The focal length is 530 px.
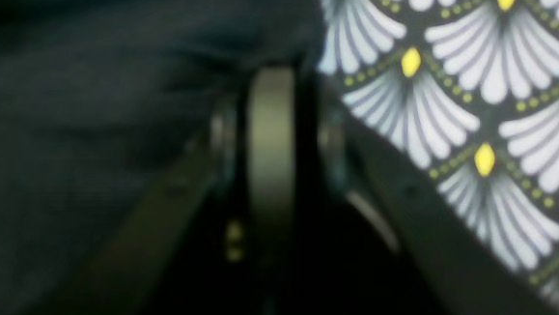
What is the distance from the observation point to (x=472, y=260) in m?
0.068

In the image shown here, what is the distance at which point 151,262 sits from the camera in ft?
0.232

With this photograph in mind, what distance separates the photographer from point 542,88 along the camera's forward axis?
115 millimetres

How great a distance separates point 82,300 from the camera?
64mm

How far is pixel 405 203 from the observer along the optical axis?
0.260 feet
